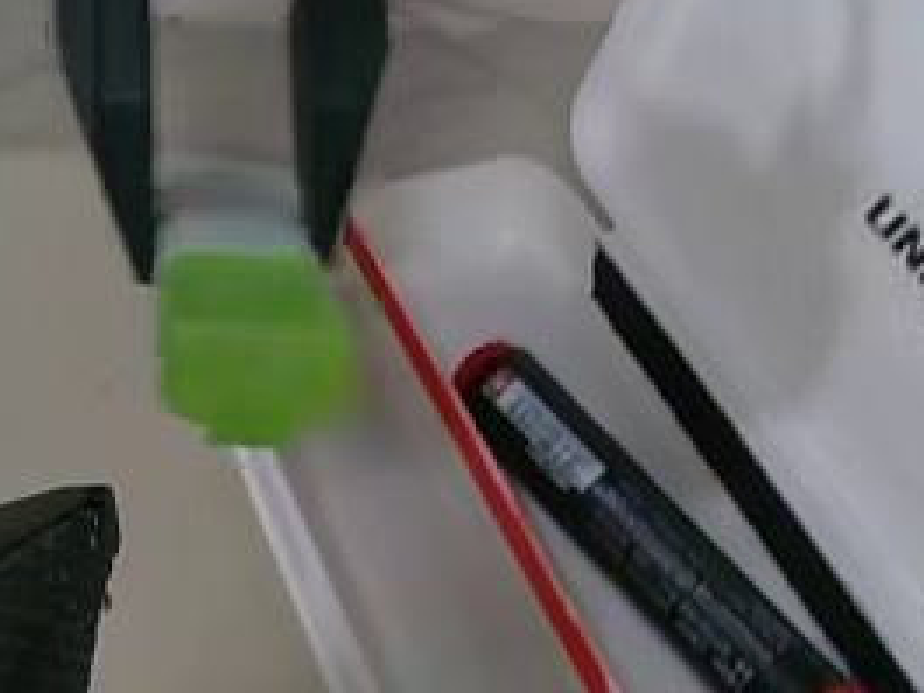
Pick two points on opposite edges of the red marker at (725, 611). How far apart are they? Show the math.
Actual size ~ 1.5 cm
Endpoints: (685, 652), (750, 588)
Size in the image = sqrt((750 - 685)**2 + (652 - 588)**2) = 91 px
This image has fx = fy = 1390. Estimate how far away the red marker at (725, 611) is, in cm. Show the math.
Distance = focal length * actual size / size in the image = 1390 * 1.5 / 91 = 22.9 cm
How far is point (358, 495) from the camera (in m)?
0.247
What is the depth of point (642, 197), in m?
0.289
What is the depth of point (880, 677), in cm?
22.5
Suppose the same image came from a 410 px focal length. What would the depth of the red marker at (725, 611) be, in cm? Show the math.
Distance = focal length * actual size / size in the image = 410 * 1.5 / 91 = 6.8 cm
